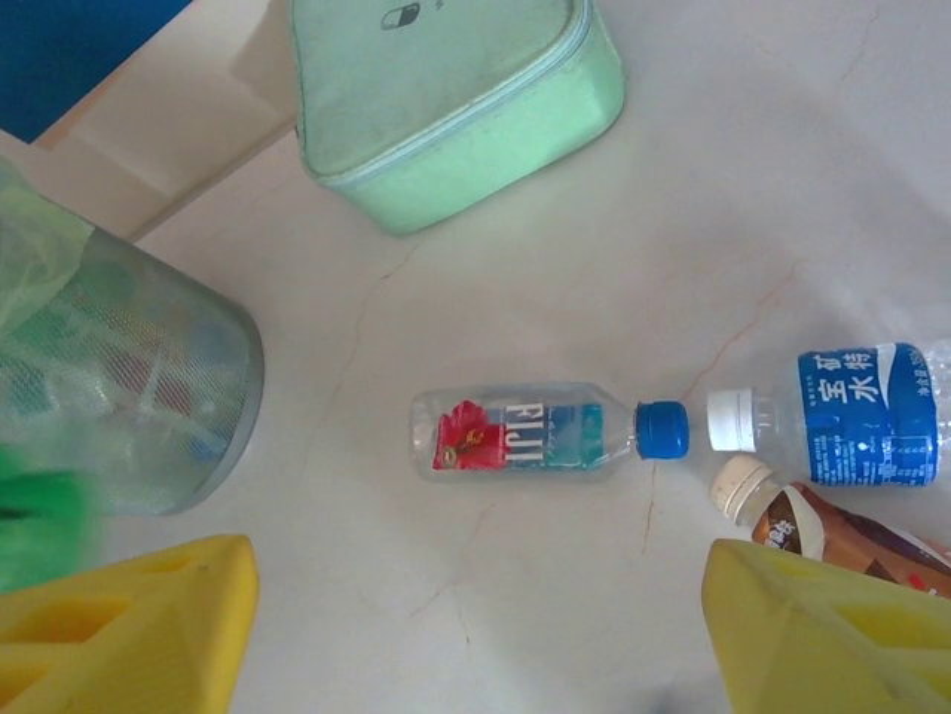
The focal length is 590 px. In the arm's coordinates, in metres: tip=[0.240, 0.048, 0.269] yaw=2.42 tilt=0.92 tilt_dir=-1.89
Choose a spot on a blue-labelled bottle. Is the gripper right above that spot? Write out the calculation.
Blue-labelled bottle: pixel (550, 427)
Spot straight below the gripper: (702, 572)
Gap right in the picture ≈ -0.062 m
Gap up in the picture ≈ 0.073 m
Picture right, in the arm's axes = (cos(yaw), sin(yaw)) = (cos(2.42), sin(2.42)) = (-0.751, 0.661)
Picture up, in the arm's axes = (-sin(yaw), cos(yaw)) = (-0.661, -0.751)
Move = gap right × picture right + gap up × picture up = -0.062 × (-0.751, 0.661) + 0.073 × (-0.661, -0.751) = (-0.002, -0.096) m
New position = tip + move = (0.240, 0.048) + (-0.002, -0.096) = (0.238, -0.048) m
Distance to move = √((-0.002)² + (-0.096)²) = 0.096 m
Lined up (within 0.02 m)? 0.096 ≥ 0.02, so no
